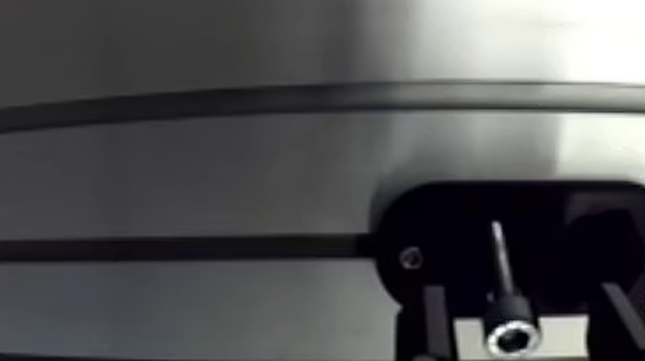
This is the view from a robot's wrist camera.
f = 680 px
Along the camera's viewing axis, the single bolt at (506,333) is 6.9 inches out.
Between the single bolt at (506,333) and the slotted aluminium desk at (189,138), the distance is 4.6 inches.
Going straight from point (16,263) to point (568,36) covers 8.3 inches.
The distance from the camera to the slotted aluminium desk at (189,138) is 8.6 inches.
